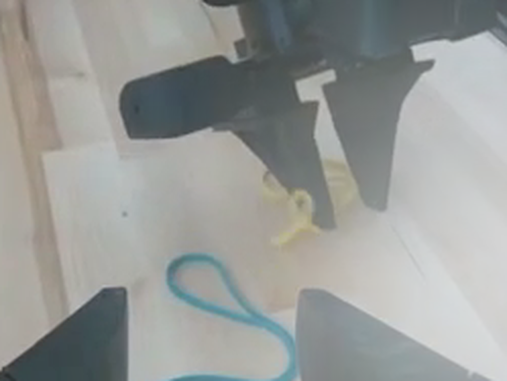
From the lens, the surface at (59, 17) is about 476 millimeters away.
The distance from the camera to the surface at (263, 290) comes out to 308 millimeters.
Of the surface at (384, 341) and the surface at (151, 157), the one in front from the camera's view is the surface at (384, 341).
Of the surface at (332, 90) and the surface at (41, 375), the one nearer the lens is the surface at (41, 375).
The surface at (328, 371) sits 92 millimeters from the camera.
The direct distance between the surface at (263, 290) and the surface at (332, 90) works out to 107 millimeters.
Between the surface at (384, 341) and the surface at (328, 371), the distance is 10 millimeters.
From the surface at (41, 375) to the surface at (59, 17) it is 449 millimeters.
